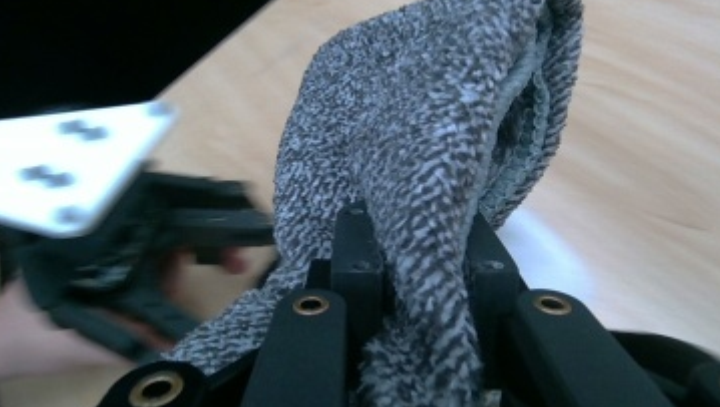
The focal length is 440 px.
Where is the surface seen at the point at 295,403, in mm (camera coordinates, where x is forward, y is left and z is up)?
(52, 8, -24)

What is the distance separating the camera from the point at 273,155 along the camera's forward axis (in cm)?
34.5

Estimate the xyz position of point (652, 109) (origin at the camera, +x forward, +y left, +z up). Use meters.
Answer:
(0.261, -0.179, 0.058)

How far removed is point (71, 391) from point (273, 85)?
27.8cm

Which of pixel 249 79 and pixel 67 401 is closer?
pixel 67 401

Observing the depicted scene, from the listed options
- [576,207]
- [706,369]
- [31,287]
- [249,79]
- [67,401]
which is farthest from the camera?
[249,79]

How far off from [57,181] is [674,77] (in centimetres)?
32.9

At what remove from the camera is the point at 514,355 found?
0.069 metres

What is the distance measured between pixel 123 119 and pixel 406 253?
14.0 centimetres

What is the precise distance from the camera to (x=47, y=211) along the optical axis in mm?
145

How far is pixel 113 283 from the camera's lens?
181mm

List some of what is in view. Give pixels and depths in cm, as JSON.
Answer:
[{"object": "grey knitted cloth", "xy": [428, 171], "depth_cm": 7.9}]

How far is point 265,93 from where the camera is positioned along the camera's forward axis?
38.1cm

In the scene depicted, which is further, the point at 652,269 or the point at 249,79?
the point at 249,79

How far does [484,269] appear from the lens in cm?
7.5

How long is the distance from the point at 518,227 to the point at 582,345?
20.4 centimetres

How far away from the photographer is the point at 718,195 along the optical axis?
0.227m

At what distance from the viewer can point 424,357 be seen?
71 mm
